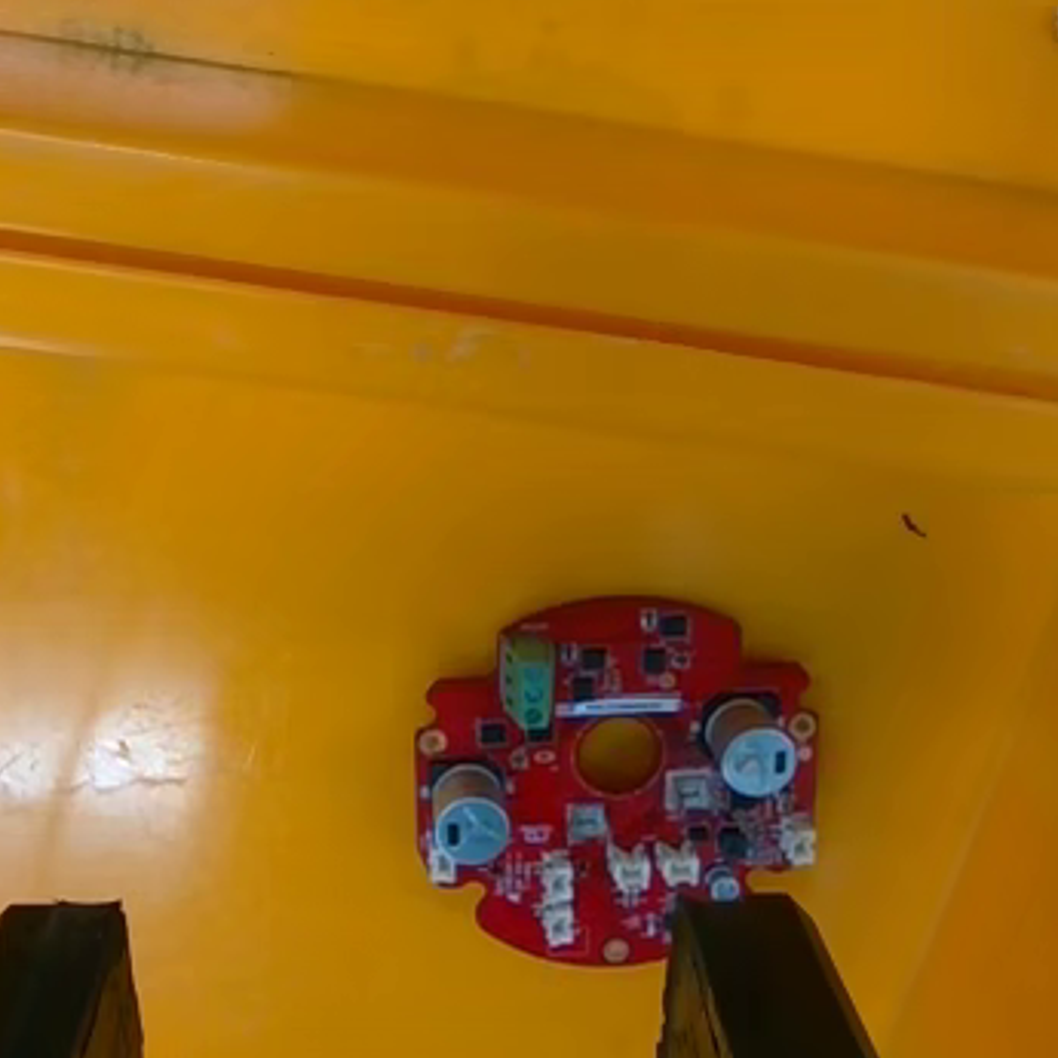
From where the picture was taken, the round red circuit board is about 276 mm away.
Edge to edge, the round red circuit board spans 91 mm.
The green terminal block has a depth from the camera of 261 mm.
